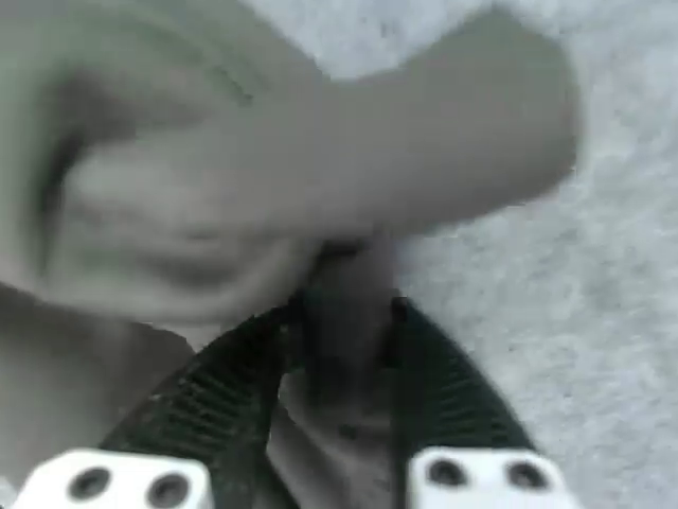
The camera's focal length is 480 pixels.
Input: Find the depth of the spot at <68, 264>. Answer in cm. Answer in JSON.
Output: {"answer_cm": 11.8}
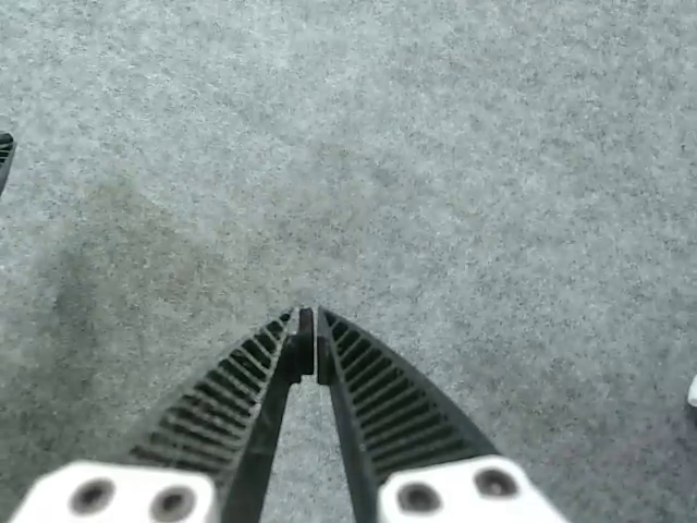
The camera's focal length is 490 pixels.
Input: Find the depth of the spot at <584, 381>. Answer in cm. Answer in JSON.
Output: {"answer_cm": 20.6}
